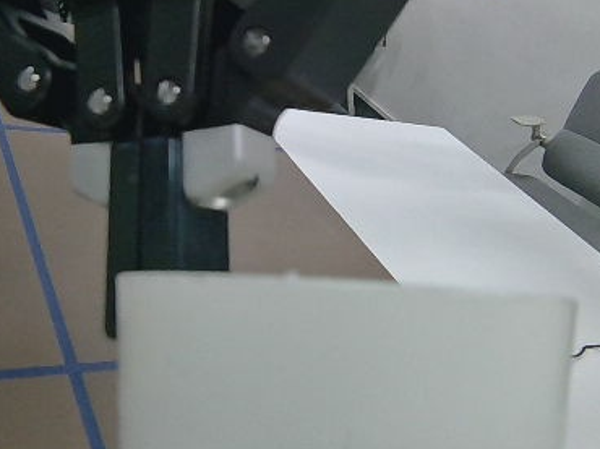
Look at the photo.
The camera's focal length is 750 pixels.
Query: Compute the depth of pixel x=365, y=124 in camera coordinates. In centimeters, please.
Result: 162cm
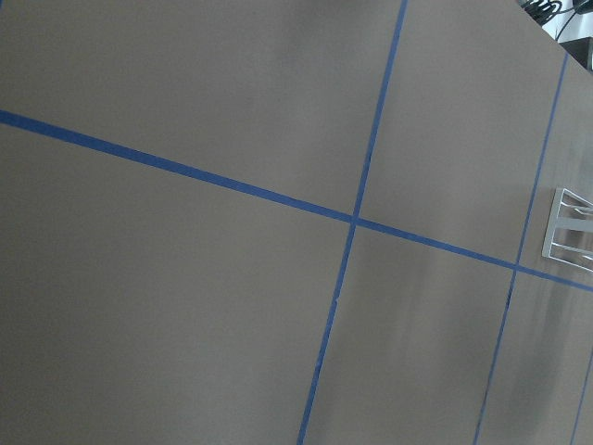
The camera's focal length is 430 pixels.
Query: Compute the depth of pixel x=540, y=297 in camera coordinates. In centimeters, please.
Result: 82cm
